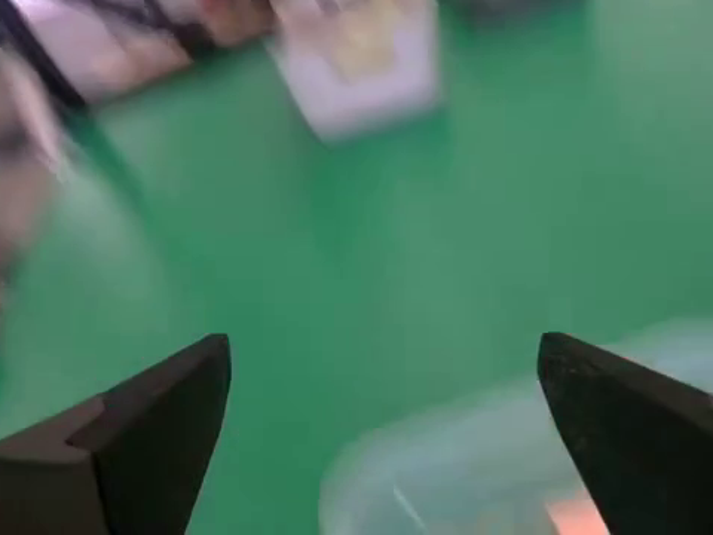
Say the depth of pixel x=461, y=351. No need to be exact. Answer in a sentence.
From where the picture was taken, pixel x=461, y=351 is about 24 cm away.

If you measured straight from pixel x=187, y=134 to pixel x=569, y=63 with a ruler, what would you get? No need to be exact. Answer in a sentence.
The vector from pixel x=187, y=134 to pixel x=569, y=63 has a length of 34 cm.

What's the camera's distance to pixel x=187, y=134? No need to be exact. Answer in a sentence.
The depth of pixel x=187, y=134 is 46 cm.

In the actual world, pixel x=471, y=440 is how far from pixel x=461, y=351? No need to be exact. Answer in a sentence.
Taking depth into account, pixel x=471, y=440 and pixel x=461, y=351 are 4 cm apart.

